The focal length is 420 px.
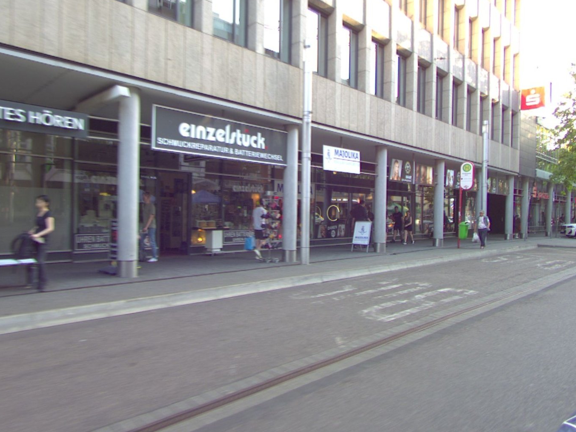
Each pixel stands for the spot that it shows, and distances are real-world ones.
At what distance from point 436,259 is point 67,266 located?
1075 cm

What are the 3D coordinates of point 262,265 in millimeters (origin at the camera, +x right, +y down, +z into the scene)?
(-672, 1225, 10922)

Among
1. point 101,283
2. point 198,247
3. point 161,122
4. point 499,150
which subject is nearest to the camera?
point 101,283

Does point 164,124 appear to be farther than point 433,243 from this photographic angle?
No

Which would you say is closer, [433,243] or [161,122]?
[161,122]

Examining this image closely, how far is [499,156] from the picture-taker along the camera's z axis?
24255mm

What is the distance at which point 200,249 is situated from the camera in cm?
1367

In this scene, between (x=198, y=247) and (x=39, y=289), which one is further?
(x=198, y=247)

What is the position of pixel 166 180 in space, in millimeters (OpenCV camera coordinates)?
(-5790, -1615, 19619)

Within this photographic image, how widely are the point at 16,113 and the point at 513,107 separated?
26.3 m

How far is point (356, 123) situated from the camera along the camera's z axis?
14.0 m

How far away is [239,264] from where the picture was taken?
1119cm

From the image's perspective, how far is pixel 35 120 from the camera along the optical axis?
275 inches

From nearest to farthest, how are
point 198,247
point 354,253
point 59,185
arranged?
point 59,185
point 198,247
point 354,253

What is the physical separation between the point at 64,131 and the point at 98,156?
6.38 meters

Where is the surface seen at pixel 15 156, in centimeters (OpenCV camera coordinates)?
(-785, -165, 1137)

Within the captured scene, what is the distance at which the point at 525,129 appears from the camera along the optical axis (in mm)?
27653

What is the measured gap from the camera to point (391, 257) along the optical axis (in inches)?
532

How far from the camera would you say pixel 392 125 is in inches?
619

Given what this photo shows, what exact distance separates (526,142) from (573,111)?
2698mm

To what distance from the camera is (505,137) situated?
26.2 metres

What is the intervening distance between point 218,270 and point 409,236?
521 inches

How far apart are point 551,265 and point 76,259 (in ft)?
46.9
